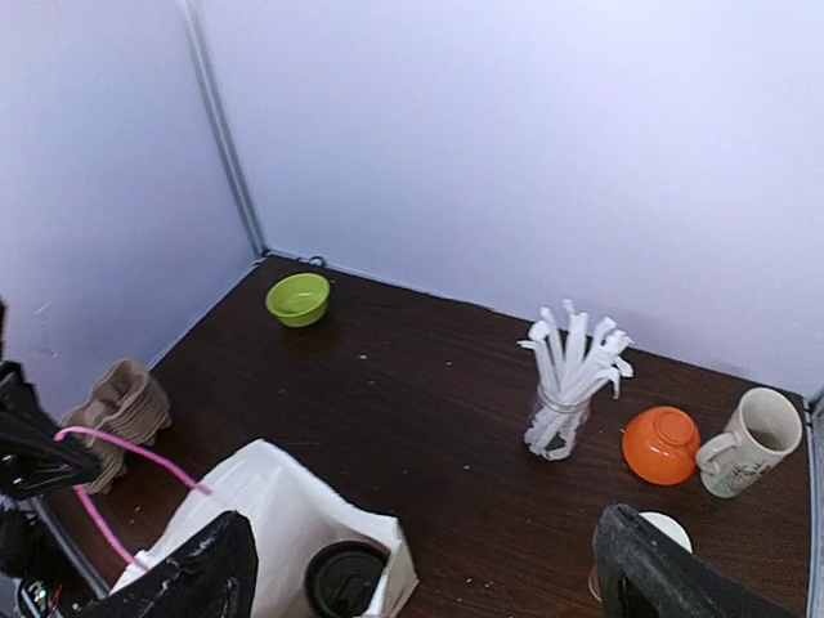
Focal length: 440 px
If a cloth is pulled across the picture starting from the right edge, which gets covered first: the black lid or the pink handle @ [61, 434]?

the black lid

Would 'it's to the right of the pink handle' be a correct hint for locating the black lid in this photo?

yes

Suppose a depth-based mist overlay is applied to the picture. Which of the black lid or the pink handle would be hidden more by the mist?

the black lid

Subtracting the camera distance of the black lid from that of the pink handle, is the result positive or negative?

negative

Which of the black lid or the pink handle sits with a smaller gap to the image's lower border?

the black lid

